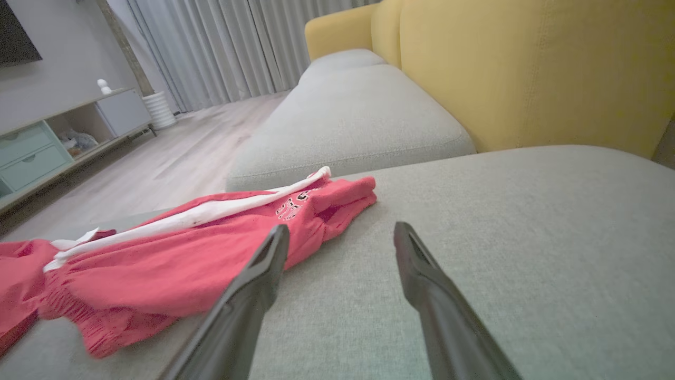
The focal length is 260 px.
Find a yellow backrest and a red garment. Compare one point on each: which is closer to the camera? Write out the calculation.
Yellow backrest: pixel (547, 72), depth: about 40.3 cm
Red garment: pixel (151, 280), depth: about 19.3 cm
Depths: 19.3 < 40.3
Closer to the camera: red garment
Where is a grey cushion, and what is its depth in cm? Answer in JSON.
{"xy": [357, 122], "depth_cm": 59.3}
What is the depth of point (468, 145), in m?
0.520
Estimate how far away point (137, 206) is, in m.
1.344
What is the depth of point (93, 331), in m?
0.173
